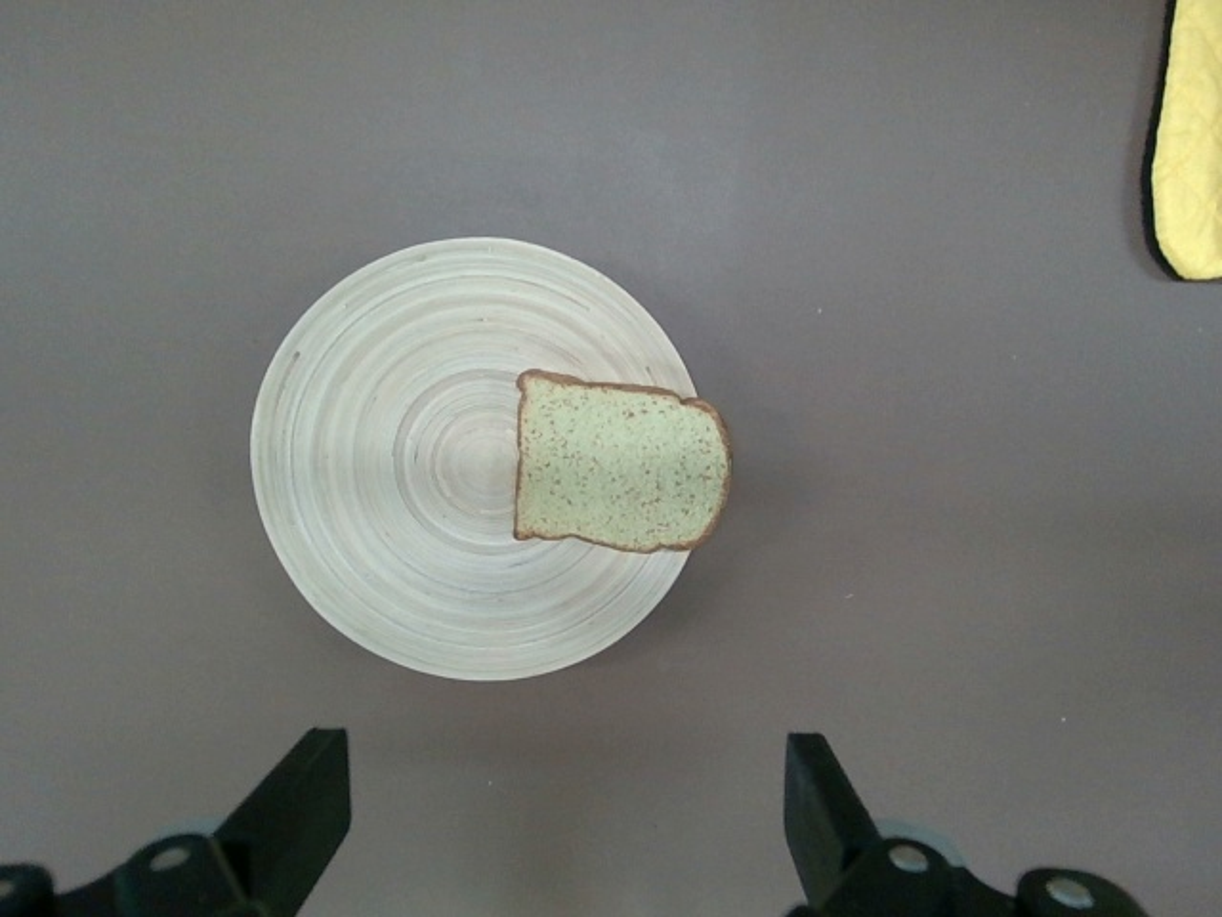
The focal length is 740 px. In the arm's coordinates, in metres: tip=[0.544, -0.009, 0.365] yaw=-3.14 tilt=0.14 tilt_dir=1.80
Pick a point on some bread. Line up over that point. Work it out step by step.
Bread: at (621, 463)
Spot straight below the gripper: (583, 447)
Gap right in the picture: about 0.024 m
Gap up in the picture: about -0.010 m
Picture right, in the arm's axes = (cos(yaw), sin(yaw)) = (cos(-3.14), sin(-3.14)) = (-1.000, -0.002)
Picture up, in the arm's axes = (-sin(yaw), cos(yaw)) = (0.002, -1.000)
Move = gap right * picture right + gap up * picture up = 0.024 * (-1.000, -0.002) + (-0.010) * (0.002, -1.000) = (-0.024, 0.010) m
New position = tip + move = (0.544, -0.009) + (-0.024, 0.010) = (0.520, 0.001) m
Length of the move = sqrt((-0.024)^2 + 0.010^2) = 0.026 m
Lined up to begin with (within 0.02 m)? 0.026 >= 0.02, so no
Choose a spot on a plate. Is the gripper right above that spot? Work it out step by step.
Plate: at (384, 430)
Spot straight below the gripper: (583, 447)
Gap right in the picture: about -0.136 m
Gap up in the picture: about 0.010 m
Picture right, in the arm's axes = (cos(yaw), sin(yaw)) = (cos(-3.14), sin(-3.14)) = (-1.000, -0.002)
Picture up, in the arm's axes = (-sin(yaw), cos(yaw)) = (0.002, -1.000)
Move = gap right * picture right + gap up * picture up = -0.136 * (-1.000, -0.002) + 0.010 * (0.002, -1.000) = (0.136, -0.010) m
New position = tip + move = (0.544, -0.009) + (0.136, -0.010) = (0.680, -0.019) m
Length of the move = sqrt(0.136^2 + (-0.010)^2) = 0.136 m
Lined up (within 0.02 m)? 0.136 >= 0.02, so no
